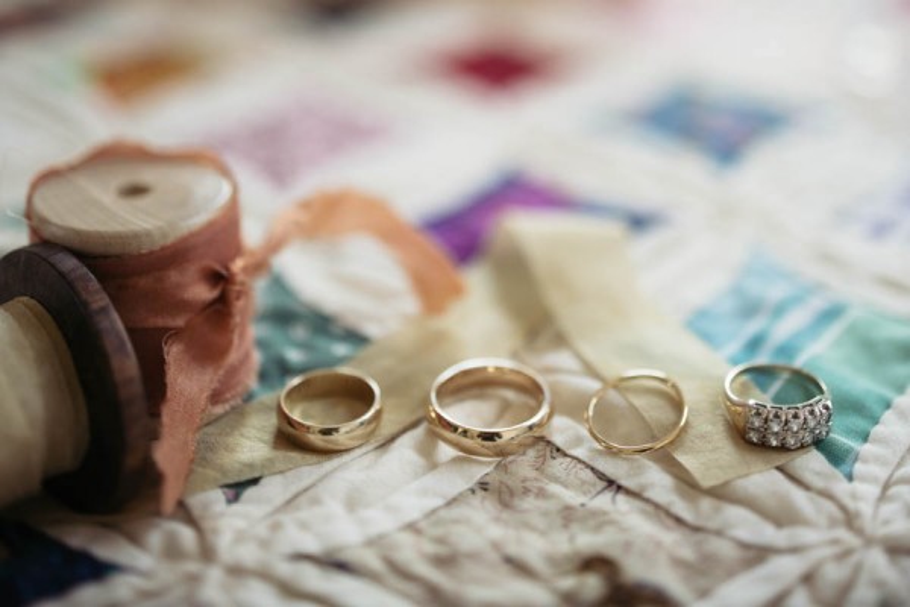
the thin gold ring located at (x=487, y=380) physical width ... 0.023 m.
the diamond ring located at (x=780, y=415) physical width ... 0.019 m.
